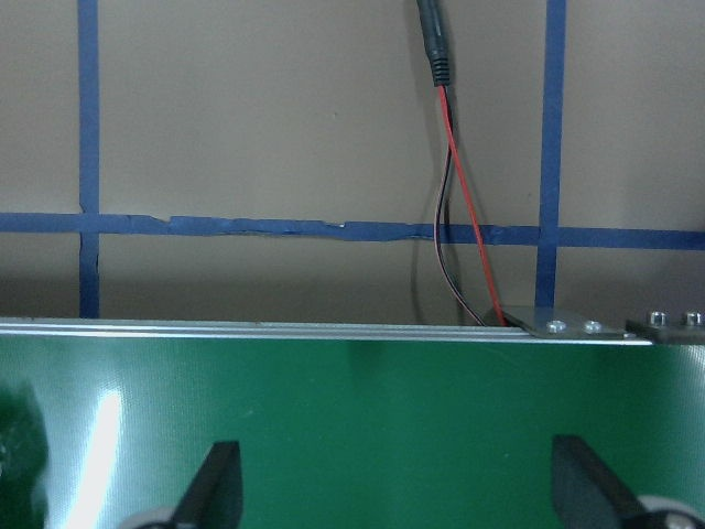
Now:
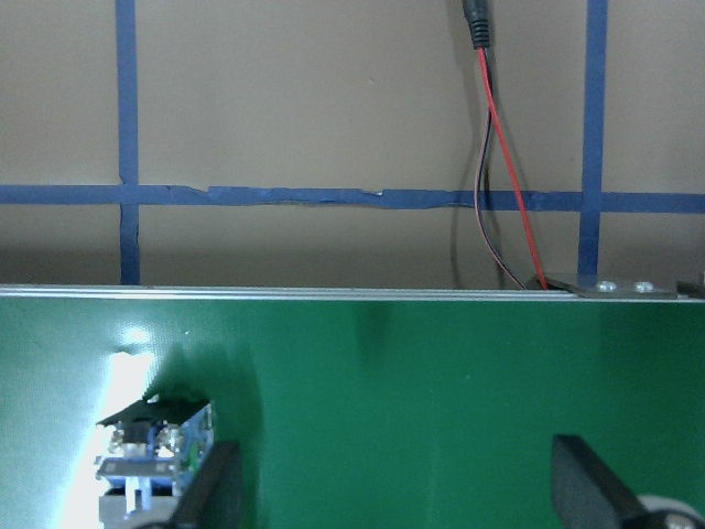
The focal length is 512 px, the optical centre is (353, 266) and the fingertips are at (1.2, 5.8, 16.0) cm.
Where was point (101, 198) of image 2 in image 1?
[61, 227]
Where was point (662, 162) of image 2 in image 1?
[618, 199]
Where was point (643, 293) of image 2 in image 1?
[591, 334]
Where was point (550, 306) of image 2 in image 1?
[511, 346]
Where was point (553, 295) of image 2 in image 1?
[511, 334]
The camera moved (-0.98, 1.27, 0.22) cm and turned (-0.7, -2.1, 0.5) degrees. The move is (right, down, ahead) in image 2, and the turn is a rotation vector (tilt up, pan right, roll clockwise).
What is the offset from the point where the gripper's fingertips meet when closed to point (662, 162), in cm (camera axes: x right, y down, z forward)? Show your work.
Same point in image 1: (618, 199)
Lens distortion: small
Corrected for the turn = (618, 199) rotated by (0.7, 2.1, -0.5) degrees = (642, 189)
Shift in y = 189 − 162 = 27 px
Pixels from centre = 189 − 266 = -77 px
Depth = (focal length × move down − pixels from centre × move ahead) / shift = (512 × 1.27 − (-77) × 0.22) / 27 = (650.24 − (-16.94)) / 27 = 667.18 / 27 = 24.7 cm
Right of the camera = (x − centre x) × depth / focal length = (662 − 353) × 24.7 / 512 = 14.9 cm
Down from the camera = (y − centre y) × depth / focal length = (162 − 266) × 24.7 / 512 = -5.0 cm
From the fingertips = (right, down, depth) − fingertips = (14.9, -5.0, 24.7) − (1.2, 5.8, 16.0) = (13.7, -10.8, 8.7) cm
Between the fingers? no
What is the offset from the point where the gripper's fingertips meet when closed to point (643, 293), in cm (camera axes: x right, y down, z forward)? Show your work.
Same point in image 1: (591, 334)
Lens distortion: small
Corrected for the turn = (591, 334) rotated by (0.7, 2.1, -0.5) degrees = (614, 327)
Shift in y = 327 − 293 = 34 px
Pixels from centre = 327 − 266 = 61 px
Depth = (focal length × move down − pixels from centre × move ahead) / shift = (512 × 1.27 − 61 × 0.22) / 34 = (650.24 − 13.42) / 34 = 636.82 / 34 = 18.7 cm
Right of the camera = (x − centre x) × depth / focal length = (643 − 353) × 18.7 / 512 = 10.6 cm
Down from the camera = (y − centre y) × depth / focal length = (293 − 266) × 18.7 / 512 = 1.0 cm
From the fingertips = (right, down, depth) − fingertips = (10.6, 1.0, 18.7) − (1.2, 5.8, 16.0) = (9.4, -4.8, 2.7) cm
Between the fingers? no
